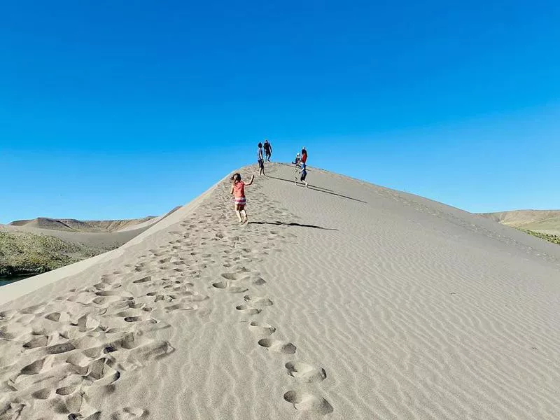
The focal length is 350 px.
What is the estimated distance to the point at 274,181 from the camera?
77.4 feet

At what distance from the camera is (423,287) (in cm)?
692

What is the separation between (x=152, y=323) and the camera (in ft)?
14.1

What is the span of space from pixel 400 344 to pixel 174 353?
268 centimetres

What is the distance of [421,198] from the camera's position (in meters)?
32.4

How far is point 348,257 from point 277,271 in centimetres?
256

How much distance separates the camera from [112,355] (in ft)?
11.6

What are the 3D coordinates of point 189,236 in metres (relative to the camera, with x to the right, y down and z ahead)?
(-2.55, 0.74, 9.84)

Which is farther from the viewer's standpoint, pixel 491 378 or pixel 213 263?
pixel 213 263

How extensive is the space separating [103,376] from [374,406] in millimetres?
2456

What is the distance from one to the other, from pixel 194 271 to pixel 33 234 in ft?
117

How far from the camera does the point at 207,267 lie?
6.84 meters

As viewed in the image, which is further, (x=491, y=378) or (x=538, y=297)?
(x=538, y=297)

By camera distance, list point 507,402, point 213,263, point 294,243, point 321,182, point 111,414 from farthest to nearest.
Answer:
point 321,182
point 294,243
point 213,263
point 507,402
point 111,414

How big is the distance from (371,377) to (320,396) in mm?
686

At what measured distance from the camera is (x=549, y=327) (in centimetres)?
552

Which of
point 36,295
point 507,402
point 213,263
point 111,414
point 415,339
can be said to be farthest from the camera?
point 213,263

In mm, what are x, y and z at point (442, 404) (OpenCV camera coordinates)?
(1469, 1760, 3156)

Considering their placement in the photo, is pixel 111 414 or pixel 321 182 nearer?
pixel 111 414

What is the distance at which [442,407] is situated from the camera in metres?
3.12

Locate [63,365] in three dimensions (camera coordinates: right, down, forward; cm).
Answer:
(-206, 148, 333)

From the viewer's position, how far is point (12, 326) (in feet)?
14.4

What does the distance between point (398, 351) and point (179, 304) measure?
117 inches
